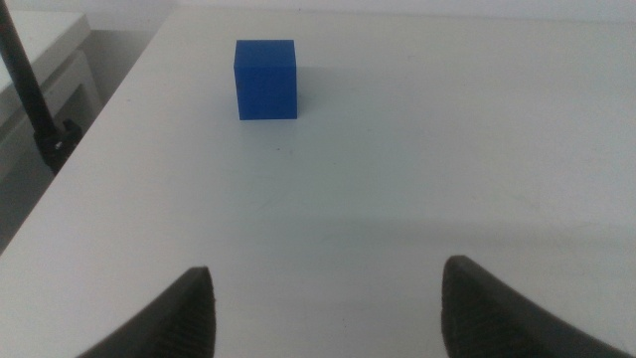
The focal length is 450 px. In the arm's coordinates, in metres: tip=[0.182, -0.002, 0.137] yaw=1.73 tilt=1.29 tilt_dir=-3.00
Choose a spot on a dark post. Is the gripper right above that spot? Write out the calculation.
Dark post: at (29, 94)
Spot straight below the gripper: below the image
Offset right in the image: about -0.273 m
Offset up in the image: about 0.321 m
Image right, in the arm's axes = (cos(yaw), sin(yaw)) = (cos(1.73), sin(1.73)) = (-0.159, 0.987)
Image up, in the arm's axes = (-sin(yaw), cos(yaw)) = (-0.987, -0.159)
Move = offset right * image right + offset up * image up = -0.273 * (-0.159, 0.987) + 0.321 * (-0.987, -0.159) = (-0.273, -0.320) m
Target = tip + move = (0.182, -0.002) + (-0.273, -0.320) = (-0.091, -0.322) m
Length of the move = sqrt((-0.273)^2 + (-0.320)^2) = 0.421 m
Lined up (within 0.02 m)? 0.421 >= 0.02, so no
